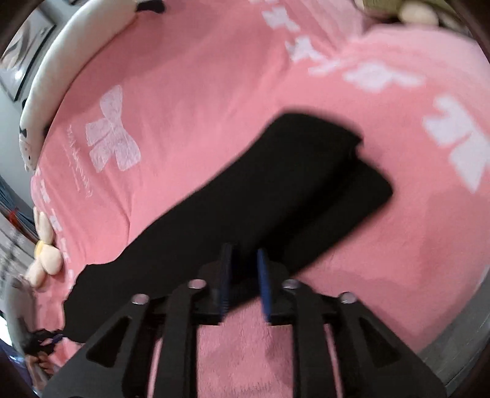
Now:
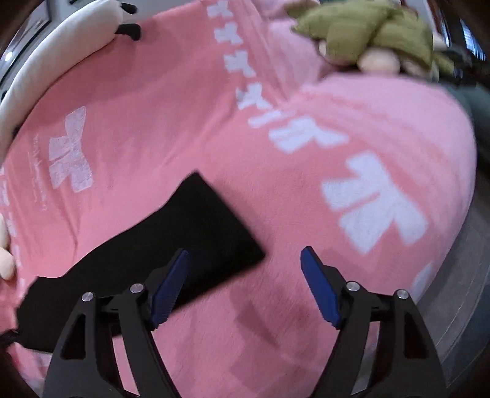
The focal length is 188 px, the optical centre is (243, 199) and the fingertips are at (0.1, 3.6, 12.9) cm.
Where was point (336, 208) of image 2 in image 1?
[445, 143]
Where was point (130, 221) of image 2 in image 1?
[195, 183]
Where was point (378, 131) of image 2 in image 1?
[446, 76]
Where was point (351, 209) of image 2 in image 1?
[456, 145]
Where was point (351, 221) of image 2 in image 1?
[460, 156]
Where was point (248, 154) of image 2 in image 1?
[330, 95]
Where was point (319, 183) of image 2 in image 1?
[420, 120]
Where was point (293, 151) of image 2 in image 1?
[380, 90]
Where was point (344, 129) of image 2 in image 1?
[419, 70]
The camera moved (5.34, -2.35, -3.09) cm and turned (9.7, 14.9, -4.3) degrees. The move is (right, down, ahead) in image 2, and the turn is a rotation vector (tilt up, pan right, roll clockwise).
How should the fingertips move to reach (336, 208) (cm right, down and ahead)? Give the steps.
Same point in image 1: (445, 143)
Lens distortion: too large to triangulate
Depth ≈ 14.9 cm
Right of the camera ≈ 8.0 cm
Down from the camera ≈ 0.8 cm
From the fingertips = (right, down, depth) - fingertips = (8.0, 0.8, 14.9) - (0.1, 3.6, 12.9) = (7.9, -2.8, 2.0) cm
Would closing now pinch that exact spot? no
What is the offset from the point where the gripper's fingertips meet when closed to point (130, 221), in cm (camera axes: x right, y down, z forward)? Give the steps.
Same point in image 1: (195, 183)
Lens distortion: too large to triangulate
Depth ≈ 26.2 cm
Right of the camera ≈ -18.1 cm
Down from the camera ≈ 3.5 cm
From the fingertips = (right, down, depth) - fingertips = (-18.1, 3.5, 26.2) - (0.1, 3.6, 12.9) = (-18.2, -0.1, 13.3) cm
Would closing now pinch that exact spot? no
